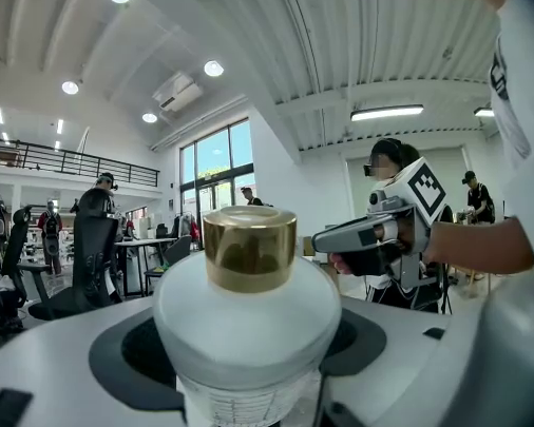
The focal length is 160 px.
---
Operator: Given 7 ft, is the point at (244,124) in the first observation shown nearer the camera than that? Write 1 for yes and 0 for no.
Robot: 0
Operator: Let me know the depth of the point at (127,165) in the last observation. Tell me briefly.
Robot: Maybe 13.7 ft.
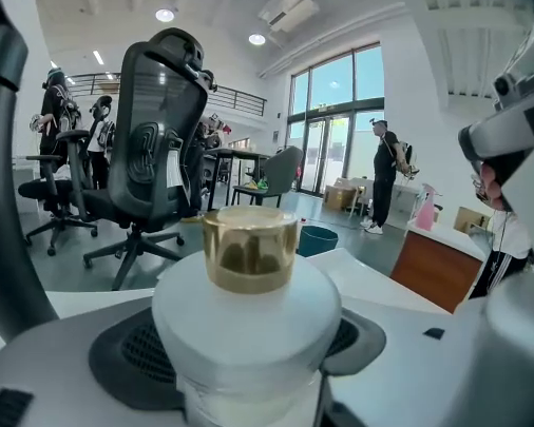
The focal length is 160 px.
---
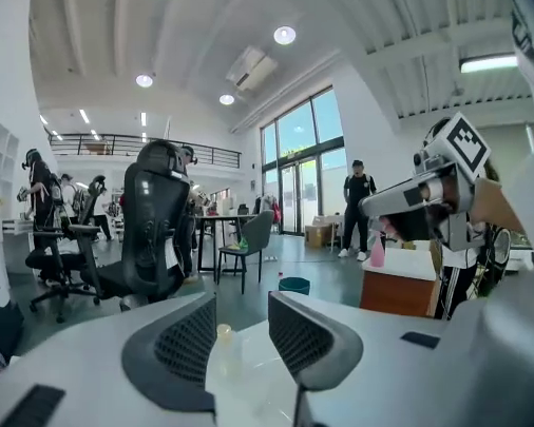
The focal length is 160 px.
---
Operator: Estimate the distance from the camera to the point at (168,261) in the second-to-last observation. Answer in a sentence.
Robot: The point at (168,261) in the second-to-last observation sits about 2.7 ft away.
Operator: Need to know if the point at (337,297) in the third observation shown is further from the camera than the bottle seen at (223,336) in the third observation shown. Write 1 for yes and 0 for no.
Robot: 1
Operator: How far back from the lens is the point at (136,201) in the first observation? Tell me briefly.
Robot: Estimated at 15.7 ft.
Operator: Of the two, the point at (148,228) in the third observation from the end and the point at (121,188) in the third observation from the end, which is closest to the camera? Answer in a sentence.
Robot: I'd say the point at (121,188) in the third observation from the end.
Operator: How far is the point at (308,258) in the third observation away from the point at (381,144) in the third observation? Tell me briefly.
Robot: Roughly 8.9 ft in a straight line.
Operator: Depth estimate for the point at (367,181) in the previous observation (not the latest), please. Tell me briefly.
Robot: The depth is 8.9 ft.
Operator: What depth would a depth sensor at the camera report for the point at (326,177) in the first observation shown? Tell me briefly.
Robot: Estimated at 12.1 ft.
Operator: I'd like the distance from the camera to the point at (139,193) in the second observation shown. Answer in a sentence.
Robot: The camera is 1.6 ft from the point at (139,193) in the second observation shown.
